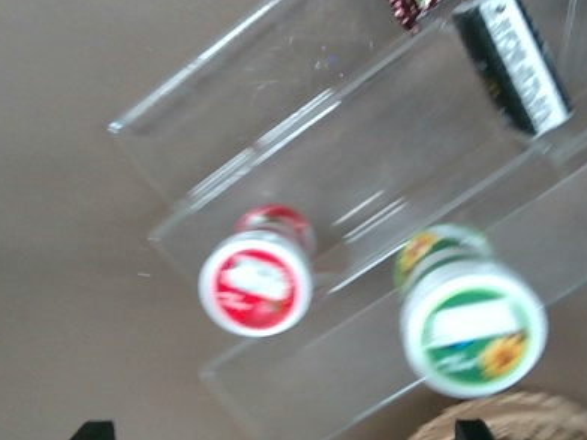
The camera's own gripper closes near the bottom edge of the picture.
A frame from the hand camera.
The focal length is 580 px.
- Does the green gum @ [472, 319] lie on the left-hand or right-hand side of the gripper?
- right
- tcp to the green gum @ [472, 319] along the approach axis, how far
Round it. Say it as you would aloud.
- eight centimetres
